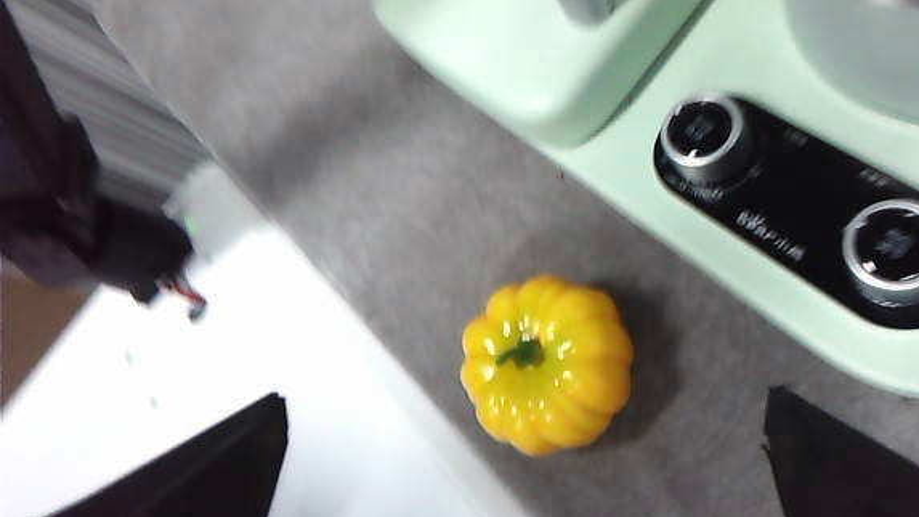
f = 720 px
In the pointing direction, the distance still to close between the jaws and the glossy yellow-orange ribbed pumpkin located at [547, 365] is 17.2 centimeters.
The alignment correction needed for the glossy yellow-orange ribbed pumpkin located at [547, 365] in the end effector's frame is 0.9 centimeters to the right and 9.4 centimeters down.
